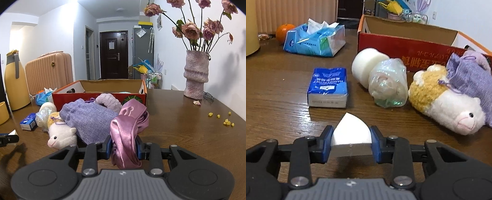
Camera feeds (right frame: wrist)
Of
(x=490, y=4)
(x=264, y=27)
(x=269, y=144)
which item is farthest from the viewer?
(x=490, y=4)

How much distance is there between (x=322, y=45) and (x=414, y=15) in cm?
181.6

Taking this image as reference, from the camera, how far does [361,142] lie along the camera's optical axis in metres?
0.128

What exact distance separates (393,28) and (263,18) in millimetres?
408

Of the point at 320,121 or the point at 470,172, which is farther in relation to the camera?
the point at 320,121

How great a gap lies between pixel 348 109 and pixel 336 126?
3.8 cm

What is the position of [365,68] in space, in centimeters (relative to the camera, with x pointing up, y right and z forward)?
(4.5, -0.5, 25.3)

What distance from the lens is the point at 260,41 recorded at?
442 millimetres

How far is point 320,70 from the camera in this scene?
0.271m

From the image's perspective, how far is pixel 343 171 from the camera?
6.42 inches

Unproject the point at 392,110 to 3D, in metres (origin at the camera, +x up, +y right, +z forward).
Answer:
(-0.015, 0.034, 0.251)

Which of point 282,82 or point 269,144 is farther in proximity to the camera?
point 282,82

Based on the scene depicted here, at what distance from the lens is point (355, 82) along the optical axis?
0.988 ft

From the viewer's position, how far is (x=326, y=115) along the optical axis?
22.7cm

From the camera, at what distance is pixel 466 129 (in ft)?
0.610

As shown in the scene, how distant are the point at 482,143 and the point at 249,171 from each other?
0.261 meters

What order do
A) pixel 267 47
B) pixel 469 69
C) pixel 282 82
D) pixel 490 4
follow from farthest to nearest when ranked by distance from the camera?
pixel 490 4 > pixel 267 47 > pixel 282 82 > pixel 469 69

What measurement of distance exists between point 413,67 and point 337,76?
17.0 cm

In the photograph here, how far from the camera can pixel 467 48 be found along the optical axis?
1.495ft

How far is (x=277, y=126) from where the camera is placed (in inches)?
7.73

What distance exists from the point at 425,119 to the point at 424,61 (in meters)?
0.149

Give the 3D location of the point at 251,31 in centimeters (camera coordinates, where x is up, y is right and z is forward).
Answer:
(16.1, -28.0, 33.0)

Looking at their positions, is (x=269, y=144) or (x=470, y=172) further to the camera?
(x=269, y=144)
